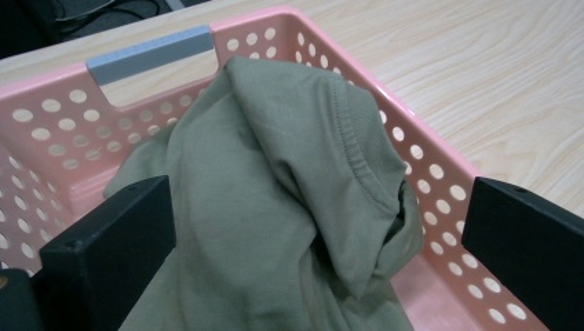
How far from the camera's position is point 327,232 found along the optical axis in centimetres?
15.0

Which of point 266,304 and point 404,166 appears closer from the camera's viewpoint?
point 266,304

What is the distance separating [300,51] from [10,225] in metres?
0.20

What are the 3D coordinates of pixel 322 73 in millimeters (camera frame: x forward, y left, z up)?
(175, -18, 54)

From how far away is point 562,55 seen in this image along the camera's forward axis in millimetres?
336

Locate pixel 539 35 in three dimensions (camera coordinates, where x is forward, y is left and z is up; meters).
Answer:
(0.358, -0.298, 0.157)

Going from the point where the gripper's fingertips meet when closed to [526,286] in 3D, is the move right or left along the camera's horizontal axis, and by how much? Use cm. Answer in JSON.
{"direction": "right", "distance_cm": 4.6}

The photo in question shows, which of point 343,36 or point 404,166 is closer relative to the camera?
point 404,166

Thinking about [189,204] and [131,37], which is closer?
[189,204]

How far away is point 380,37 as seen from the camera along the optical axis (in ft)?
1.13

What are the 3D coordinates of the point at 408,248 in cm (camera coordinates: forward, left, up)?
(16.3, -6.3, -4.5)

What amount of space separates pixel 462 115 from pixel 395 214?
0.559ft

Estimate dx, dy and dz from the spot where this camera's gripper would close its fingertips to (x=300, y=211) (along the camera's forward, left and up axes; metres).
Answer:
(0.039, 0.005, -0.016)

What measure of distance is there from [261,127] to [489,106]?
24.8 cm

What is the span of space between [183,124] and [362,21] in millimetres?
267

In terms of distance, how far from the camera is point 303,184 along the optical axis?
147 millimetres

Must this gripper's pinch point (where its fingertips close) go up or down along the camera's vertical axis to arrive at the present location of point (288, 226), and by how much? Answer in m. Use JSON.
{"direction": "down", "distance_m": 0.022}

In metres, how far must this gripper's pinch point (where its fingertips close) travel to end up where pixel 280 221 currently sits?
0.04

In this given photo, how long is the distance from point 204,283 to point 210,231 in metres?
0.02

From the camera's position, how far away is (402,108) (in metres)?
0.17

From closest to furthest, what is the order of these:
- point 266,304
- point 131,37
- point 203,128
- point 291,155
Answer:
point 266,304 < point 291,155 < point 203,128 < point 131,37

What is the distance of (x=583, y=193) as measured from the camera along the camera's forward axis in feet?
0.78

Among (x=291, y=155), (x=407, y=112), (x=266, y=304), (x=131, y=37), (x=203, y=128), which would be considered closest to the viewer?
(x=266, y=304)

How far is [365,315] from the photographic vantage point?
16.6cm

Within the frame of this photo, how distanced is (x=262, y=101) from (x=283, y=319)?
107 millimetres

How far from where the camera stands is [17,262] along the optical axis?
13.4 cm

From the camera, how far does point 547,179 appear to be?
24.4 cm
